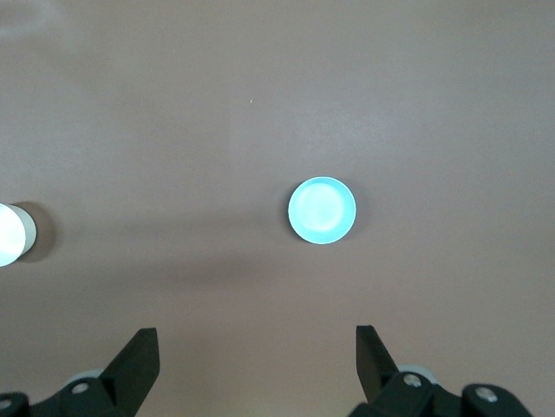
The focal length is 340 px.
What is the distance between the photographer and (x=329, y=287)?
0.66 m

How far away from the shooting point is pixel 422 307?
0.66 metres

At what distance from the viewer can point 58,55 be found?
615mm

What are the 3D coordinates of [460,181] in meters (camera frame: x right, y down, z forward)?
(0.342, -0.054, 0.630)

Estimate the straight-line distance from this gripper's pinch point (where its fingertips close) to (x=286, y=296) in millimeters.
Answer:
514

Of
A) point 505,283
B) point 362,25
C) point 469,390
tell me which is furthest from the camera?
point 505,283

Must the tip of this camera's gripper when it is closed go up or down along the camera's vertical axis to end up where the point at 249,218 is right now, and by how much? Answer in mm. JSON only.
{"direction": "up", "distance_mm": 43}

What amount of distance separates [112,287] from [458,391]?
73.4 cm

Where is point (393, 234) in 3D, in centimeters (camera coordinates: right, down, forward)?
(21.8, 4.7, 64.5)

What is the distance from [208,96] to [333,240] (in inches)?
13.77

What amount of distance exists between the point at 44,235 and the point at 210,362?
416mm

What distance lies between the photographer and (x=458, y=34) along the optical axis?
0.60 m

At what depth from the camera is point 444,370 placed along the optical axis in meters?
0.68

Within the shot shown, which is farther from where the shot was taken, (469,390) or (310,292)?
(310,292)

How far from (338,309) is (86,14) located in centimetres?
72.8

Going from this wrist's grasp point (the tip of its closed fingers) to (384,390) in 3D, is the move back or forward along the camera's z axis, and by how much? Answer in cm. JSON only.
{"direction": "back", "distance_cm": 6.1}

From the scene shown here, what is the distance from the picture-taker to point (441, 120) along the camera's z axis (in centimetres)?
61.7

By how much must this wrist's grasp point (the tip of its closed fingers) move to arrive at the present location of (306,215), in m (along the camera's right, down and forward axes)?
(0.062, -0.050, 0.475)

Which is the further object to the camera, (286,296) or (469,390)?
(286,296)

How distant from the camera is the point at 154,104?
0.62 meters

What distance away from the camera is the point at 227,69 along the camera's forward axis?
2.009 feet

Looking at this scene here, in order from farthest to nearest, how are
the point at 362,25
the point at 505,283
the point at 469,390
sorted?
the point at 505,283 > the point at 362,25 > the point at 469,390

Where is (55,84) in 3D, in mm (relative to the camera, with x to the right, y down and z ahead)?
(-420, -234, 621)

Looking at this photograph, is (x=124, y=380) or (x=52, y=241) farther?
(x=52, y=241)

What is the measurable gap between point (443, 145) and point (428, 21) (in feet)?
0.73

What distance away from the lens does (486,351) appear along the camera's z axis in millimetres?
671

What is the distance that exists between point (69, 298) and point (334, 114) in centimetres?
63.7
